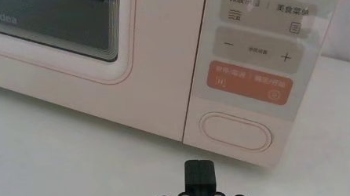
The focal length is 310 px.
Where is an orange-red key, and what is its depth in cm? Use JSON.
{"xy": [250, 82], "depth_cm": 22.4}
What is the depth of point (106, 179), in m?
0.245
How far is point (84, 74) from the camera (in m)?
0.266
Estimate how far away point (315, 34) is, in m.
0.196
